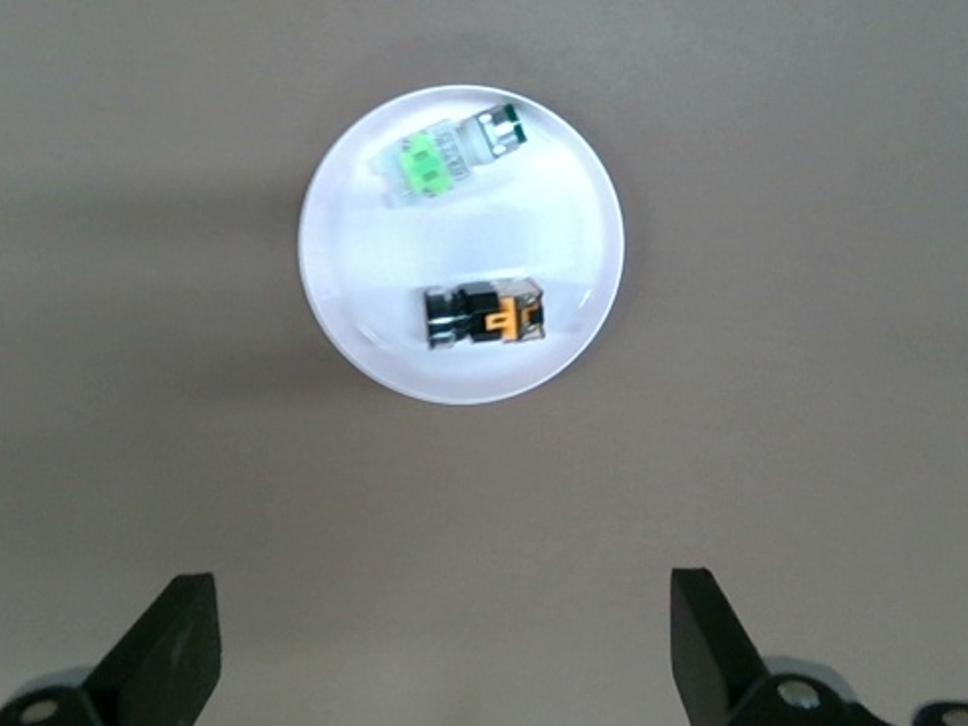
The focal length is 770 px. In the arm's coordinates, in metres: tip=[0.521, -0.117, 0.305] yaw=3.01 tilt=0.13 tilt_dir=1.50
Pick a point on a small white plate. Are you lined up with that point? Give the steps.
Small white plate: at (352, 252)
Where the gripper would land: (465, 286)
Gap right in the picture ≈ -0.067 m
Gap up in the picture ≈ 0.018 m
Picture right, in the arm's axes = (cos(yaw), sin(yaw)) = (cos(3.01), sin(3.01)) = (-0.991, 0.131)
Picture up, in the arm's axes = (-sin(yaw), cos(yaw)) = (-0.131, -0.991)
Move = gap right * picture right + gap up * picture up = -0.067 * (-0.991, 0.131) + 0.018 * (-0.131, -0.991) = (0.064, -0.027) m
New position = tip + move = (0.521, -0.117) + (0.064, -0.027) = (0.585, -0.144) m
Distance to move = sqrt(0.064^2 + (-0.027)^2) = 0.069 m
Lined up (within 0.02 m)? 0.069 >= 0.02, so no
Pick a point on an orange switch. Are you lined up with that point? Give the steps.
Orange switch: at (483, 314)
Where the gripper would land: (465, 286)
Gap right in the picture ≈ 0.010 m
Gap up in the picture ≈ -0.012 m
Picture right, in the arm's axes = (cos(yaw), sin(yaw)) = (cos(3.01), sin(3.01)) = (-0.991, 0.131)
Picture up, in the arm's axes = (-sin(yaw), cos(yaw)) = (-0.131, -0.991)
Move = gap right * picture right + gap up * picture up = 0.010 * (-0.991, 0.131) + (-0.012) * (-0.131, -0.991) = (-0.008, 0.013) m
New position = tip + move = (0.521, -0.117) + (-0.008, 0.013) = (0.513, -0.104) m
Distance to move = sqrt((-0.008)^2 + 0.013^2) = 0.015 m
Lined up (within 0.02 m)? 0.015 < 0.02, so yes
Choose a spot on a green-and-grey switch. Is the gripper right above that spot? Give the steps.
Green-and-grey switch: at (447, 157)
Where the gripper would land: (465, 286)
Gap right in the picture ≈ -0.009 m
Gap up in the picture ≈ 0.073 m
Picture right, in the arm's axes = (cos(yaw), sin(yaw)) = (cos(3.01), sin(3.01)) = (-0.991, 0.131)
Picture up, in the arm's axes = (-sin(yaw), cos(yaw)) = (-0.131, -0.991)
Move = gap right * picture right + gap up * picture up = -0.009 * (-0.991, 0.131) + 0.073 * (-0.131, -0.991) = (-0.001, -0.074) m
New position = tip + move = (0.521, -0.117) + (-0.001, -0.074) = (0.520, -0.191) m
Distance to move = sqrt((-0.001)^2 + (-0.074)^2) = 0.074 m
Lined up (within 0.02 m)? 0.074 >= 0.02, so no
